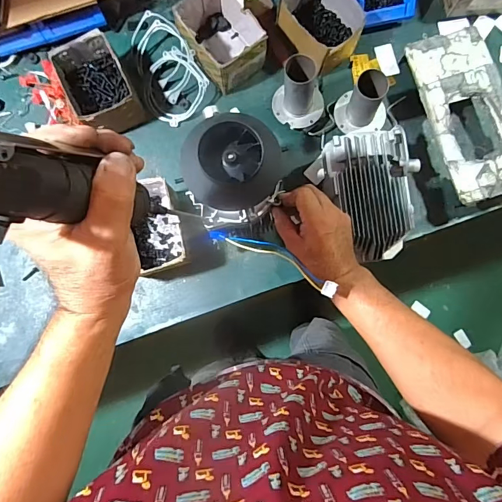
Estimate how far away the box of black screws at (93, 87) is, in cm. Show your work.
Endpoints: (72, 41), (121, 133)
Physical size ~ 18.5 cm
Size in the image = sqrt((121 - 72)**2 + (133 - 41)**2) = 104 px
Focal length ~ 400 px
Distance from the camera = focal length * physical size / size in the image = 400 * 18.5 / 104 = 71.2 cm
